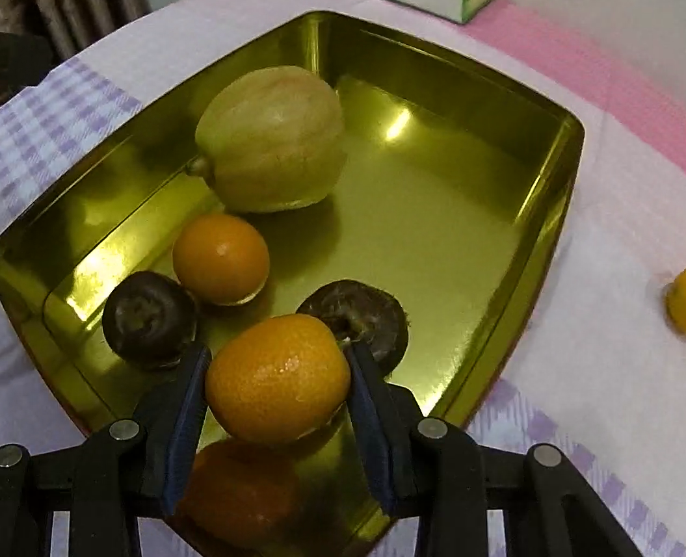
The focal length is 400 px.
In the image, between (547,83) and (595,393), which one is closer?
(595,393)

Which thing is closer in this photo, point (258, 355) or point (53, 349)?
point (258, 355)

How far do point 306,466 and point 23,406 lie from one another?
0.13 metres

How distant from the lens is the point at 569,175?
151mm

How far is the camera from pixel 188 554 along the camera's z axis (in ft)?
0.37

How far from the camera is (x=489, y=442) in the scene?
5.54 inches

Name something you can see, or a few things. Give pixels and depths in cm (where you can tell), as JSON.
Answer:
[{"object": "shiny golden tin", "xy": [549, 200]}, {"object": "orange", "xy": [279, 379], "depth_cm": 9.5}, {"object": "pale melon", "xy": [272, 138], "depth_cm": 13.7}]

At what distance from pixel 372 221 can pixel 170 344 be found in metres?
0.10

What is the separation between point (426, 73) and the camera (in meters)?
0.20

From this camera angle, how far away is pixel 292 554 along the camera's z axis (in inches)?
4.64

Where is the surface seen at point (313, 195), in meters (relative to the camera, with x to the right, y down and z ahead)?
(-0.012, -0.033, 0.160)

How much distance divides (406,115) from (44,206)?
200 mm

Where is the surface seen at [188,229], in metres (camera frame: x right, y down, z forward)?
(-0.059, -0.019, 0.145)

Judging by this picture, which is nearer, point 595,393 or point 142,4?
point 595,393

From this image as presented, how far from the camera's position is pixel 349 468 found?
0.14 metres

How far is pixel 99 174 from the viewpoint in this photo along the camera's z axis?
14.9 cm

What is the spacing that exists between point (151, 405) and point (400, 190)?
0.15 metres

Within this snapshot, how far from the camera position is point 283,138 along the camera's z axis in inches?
5.43
